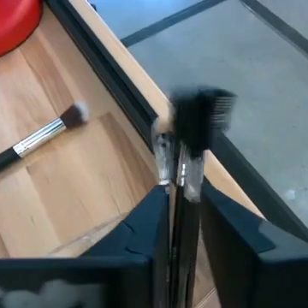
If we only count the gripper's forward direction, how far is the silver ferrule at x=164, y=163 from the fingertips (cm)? 0.5 cm
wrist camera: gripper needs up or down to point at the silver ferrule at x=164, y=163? up
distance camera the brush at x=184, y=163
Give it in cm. 10.0 cm
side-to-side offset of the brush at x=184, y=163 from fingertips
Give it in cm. left: 0.2 cm
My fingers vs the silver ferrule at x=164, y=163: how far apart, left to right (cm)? left: 0.9 cm
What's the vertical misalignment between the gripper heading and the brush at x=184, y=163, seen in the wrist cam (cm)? up: 1.7 cm
